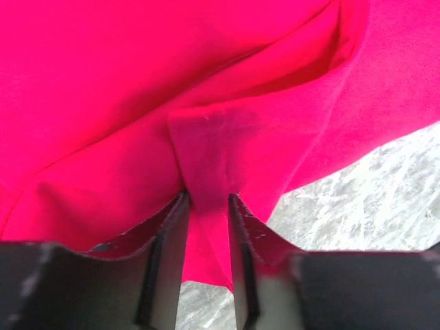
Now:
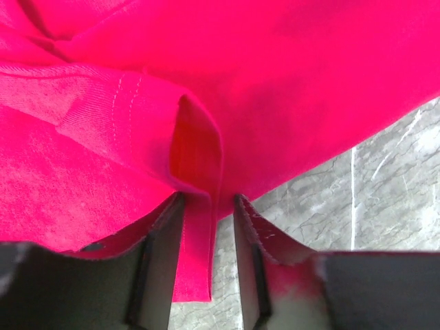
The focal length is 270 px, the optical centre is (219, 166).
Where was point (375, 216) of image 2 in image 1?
[408, 178]
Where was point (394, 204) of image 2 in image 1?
[420, 170]
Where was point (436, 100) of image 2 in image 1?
out of view
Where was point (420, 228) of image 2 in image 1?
[423, 189]
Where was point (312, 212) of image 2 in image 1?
[382, 169]
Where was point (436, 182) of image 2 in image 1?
out of view
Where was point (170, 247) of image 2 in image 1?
on the gripper
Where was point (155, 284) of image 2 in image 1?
on the gripper
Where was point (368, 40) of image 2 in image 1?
out of view
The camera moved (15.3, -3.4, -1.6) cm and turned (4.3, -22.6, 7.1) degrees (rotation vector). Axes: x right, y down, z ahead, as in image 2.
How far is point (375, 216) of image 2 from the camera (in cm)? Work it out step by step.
In image 1: (408, 178)
Lens distortion: small
Without the rotation = (408, 178) rotated by (-4.3, 22.6, -7.1) degrees = (647, 165)
Disparity in x = 647 − 375 = 272 px
Pixels from centre = 647 − 219 = 428 px
Depth = (focal length × move right − pixels from centre × move ahead) ÷ disparity = (270 × 15.3 − 428 × (-1.6)) ÷ 272 = (4131 − (-684.8)) ÷ 272 = 4815.8 ÷ 272 = 17.7 cm
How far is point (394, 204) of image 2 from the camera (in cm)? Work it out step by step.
In image 1: (420, 170)
Lens distortion: small
Without the rotation = (420, 170) rotated by (-4.3, 22.6, -7.1) degrees = (673, 150)
Disparity in x = 673 − 394 = 279 px
Pixels from centre = 673 − 219 = 454 px
Depth = (focal length × move right − pixels from centre × move ahead) ÷ disparity = (270 × 15.3 − 454 × (-1.6)) ÷ 279 = (4131 − (-726.4)) ÷ 279 = 4857.4 ÷ 279 = 17.4 cm
